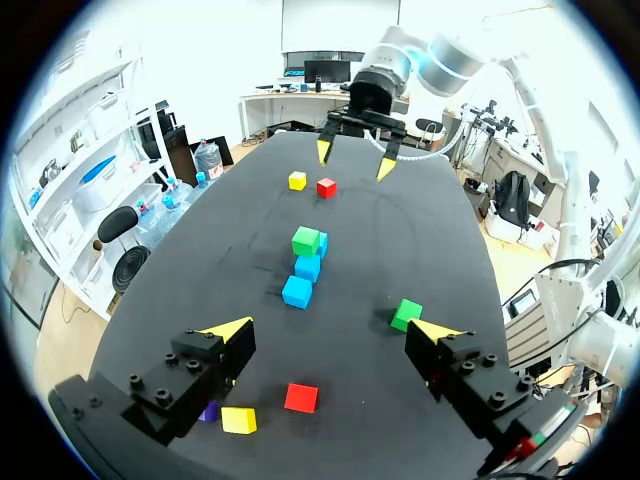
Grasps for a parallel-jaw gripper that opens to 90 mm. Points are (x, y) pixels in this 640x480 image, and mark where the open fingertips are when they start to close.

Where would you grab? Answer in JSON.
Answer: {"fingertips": [[285, 192], [308, 177]]}

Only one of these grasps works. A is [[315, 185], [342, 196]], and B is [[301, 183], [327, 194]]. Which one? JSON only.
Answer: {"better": "A", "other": "finger_hits_object"}

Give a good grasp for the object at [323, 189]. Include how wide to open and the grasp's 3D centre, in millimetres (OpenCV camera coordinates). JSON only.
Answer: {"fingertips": [[315, 188], [337, 196]], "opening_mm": 55, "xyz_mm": [-8, -114, 450]}

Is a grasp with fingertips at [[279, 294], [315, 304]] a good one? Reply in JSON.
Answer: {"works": true}

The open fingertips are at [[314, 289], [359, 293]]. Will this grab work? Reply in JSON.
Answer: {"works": false, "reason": "finger_hits_object"}

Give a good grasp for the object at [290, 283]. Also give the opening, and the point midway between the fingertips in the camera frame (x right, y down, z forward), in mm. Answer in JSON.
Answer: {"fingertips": [[281, 290], [317, 300]], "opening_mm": 53, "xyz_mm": [-43, 71, 281]}

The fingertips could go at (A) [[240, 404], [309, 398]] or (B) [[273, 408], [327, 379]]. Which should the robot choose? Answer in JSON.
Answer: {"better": "B", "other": "finger_hits_object"}

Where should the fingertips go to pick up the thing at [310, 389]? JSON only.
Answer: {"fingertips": [[280, 395], [326, 400]]}

